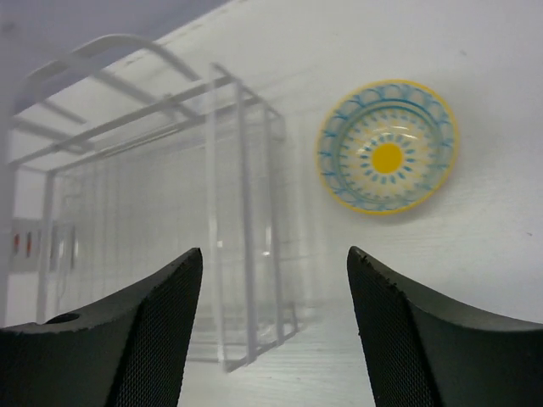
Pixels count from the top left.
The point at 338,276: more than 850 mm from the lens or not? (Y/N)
N
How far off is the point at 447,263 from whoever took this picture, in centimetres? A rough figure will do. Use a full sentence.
From the viewpoint of this photo, the point at 447,263 is 31 cm away.
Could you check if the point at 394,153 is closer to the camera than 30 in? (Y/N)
Y
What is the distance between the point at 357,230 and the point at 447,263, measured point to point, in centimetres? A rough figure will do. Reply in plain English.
Straight-line distance, the point at 357,230 to the point at 447,263: 9 cm.
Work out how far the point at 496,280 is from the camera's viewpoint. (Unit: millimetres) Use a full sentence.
Measured from the camera, the point at 496,280 is 290 mm away.
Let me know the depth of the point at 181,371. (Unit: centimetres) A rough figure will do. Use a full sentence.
The point at 181,371 lies at roughly 12 cm from the camera.
